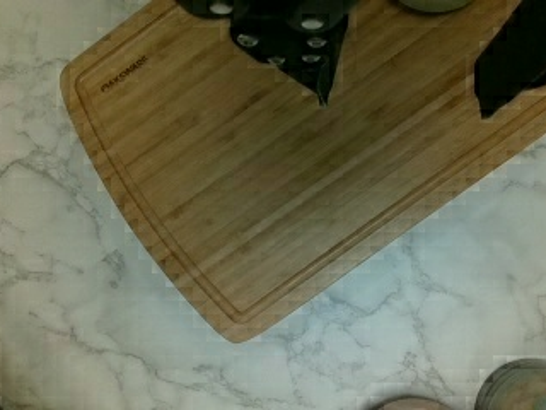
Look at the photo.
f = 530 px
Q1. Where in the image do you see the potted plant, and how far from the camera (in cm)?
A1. I don't see a potted plant.

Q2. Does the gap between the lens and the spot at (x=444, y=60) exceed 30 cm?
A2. yes

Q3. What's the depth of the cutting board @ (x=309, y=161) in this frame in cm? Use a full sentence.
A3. The distance from the camera to the cutting board @ (x=309, y=161) comes out to 44.8 cm.

